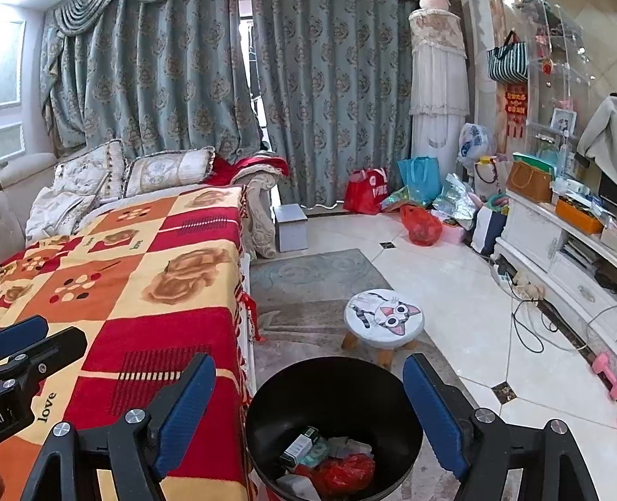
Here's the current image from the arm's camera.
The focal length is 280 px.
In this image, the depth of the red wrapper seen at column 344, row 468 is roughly 0.29m.
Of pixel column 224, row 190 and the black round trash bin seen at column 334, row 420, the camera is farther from pixel column 224, row 190.
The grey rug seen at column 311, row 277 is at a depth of 1.41m.
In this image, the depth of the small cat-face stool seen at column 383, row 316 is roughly 0.88m.
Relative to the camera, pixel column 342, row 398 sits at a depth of 0.37m.
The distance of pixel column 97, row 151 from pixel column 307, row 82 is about 1.68m.
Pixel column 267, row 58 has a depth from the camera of 1.73m.
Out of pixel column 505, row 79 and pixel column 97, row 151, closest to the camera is pixel column 505, row 79.
